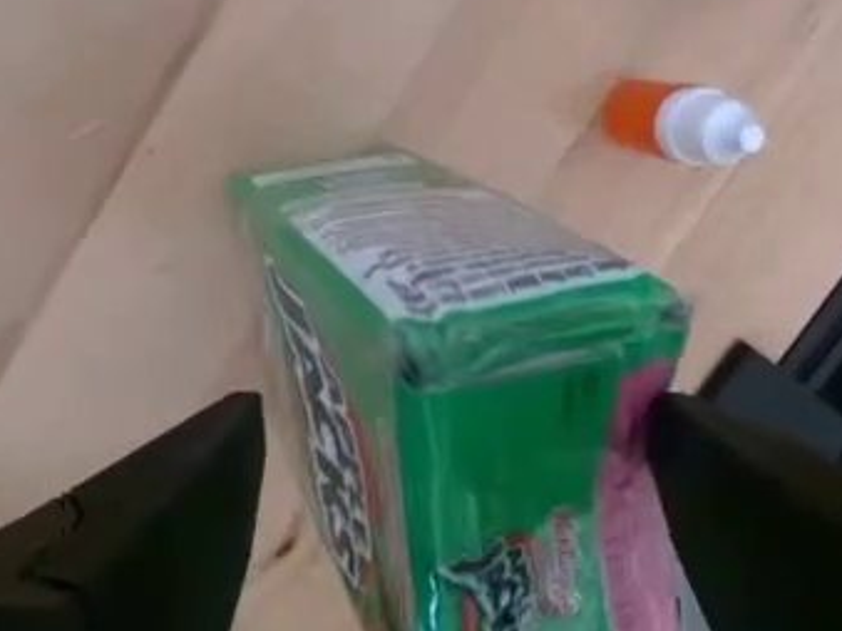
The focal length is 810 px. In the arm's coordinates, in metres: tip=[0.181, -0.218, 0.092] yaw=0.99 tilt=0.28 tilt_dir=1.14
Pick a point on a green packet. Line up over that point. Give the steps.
Green packet: pixel (478, 341)
Going straight down, the gripper lands at: (463, 435)
Offset right in the image ≈ -0.005 m
Offset up in the image ≈ 0.020 m
Image right, in the arm's axes = (cos(yaw), sin(yaw)) = (cos(0.99), sin(0.99)) = (0.549, 0.836)
Image up, in the arm's axes = (-sin(yaw), cos(yaw)) = (-0.836, 0.549)
Move = offset right × image right + offset up × image up = -0.005 × (0.549, 0.836) + 0.020 × (-0.836, 0.549) = (-0.019, 0.007) m
New position = tip + move = (0.181, -0.218) + (-0.019, 0.007) = (0.162, -0.211) m
Distance to move = √((-0.019)² + 0.007²) = 0.02025 m
Lined up before the move (within 0.02 m)? 0.02025 ≥ 0.02, so no
